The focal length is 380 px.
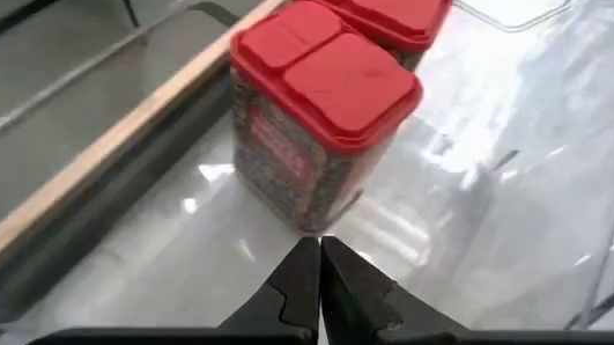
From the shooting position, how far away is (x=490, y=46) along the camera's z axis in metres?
0.294

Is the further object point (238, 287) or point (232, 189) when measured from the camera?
point (232, 189)

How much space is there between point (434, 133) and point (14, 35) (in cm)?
171.2

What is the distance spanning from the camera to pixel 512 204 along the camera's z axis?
0.224m

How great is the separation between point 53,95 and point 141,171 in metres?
1.351

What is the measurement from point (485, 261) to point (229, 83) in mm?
179

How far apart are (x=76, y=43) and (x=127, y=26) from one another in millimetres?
203

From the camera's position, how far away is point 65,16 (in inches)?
57.38

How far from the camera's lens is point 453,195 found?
8.63 inches

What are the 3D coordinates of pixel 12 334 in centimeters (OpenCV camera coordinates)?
(-12.6, 6.9, 14.9)

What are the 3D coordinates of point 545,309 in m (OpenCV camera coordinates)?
(0.122, 0.071, 0.194)

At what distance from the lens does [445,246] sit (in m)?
0.202

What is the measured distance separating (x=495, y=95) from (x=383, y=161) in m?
0.106

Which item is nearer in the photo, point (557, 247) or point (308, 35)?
point (308, 35)

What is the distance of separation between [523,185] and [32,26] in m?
1.770

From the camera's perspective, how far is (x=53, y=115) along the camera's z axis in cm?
121.7

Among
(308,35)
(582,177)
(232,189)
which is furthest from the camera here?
(582,177)

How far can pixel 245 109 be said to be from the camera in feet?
0.498

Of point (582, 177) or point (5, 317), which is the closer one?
point (5, 317)

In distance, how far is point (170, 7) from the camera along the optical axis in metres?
1.570

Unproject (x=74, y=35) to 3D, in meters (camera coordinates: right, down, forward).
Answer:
(-0.897, -0.529, 1.414)

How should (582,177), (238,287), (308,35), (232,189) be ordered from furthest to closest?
1. (582,177)
2. (232,189)
3. (238,287)
4. (308,35)

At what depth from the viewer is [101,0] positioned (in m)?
1.533
